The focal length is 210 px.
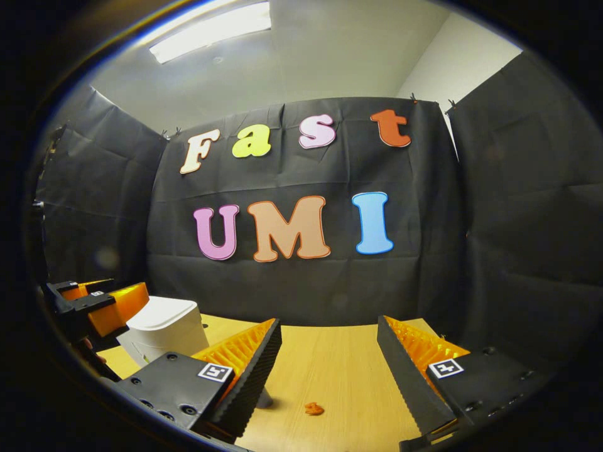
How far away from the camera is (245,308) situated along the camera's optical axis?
2.837 feet

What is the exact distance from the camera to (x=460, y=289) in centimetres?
67.8

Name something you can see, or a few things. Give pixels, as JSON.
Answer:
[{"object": "small orange crumpled paper", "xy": [314, 409]}, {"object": "bin", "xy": [167, 329]}]

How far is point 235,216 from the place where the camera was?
37.53 inches

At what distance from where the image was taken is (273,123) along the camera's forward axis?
1.029 m

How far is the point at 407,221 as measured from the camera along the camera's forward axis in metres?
0.786

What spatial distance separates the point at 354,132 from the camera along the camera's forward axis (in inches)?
36.07

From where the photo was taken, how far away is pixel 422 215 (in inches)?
30.47

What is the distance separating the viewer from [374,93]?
117.8 cm

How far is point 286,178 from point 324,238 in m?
0.360

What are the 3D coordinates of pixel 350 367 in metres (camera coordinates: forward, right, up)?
(0.413, 0.122, -0.422)

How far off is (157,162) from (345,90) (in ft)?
4.935

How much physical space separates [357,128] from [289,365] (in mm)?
1154

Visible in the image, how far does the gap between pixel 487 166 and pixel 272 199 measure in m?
0.960

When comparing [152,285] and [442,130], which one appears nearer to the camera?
[442,130]

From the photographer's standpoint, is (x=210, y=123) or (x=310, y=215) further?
(x=210, y=123)

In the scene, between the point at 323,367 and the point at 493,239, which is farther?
the point at 493,239

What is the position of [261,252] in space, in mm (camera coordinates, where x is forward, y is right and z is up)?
(893, -176, -126)
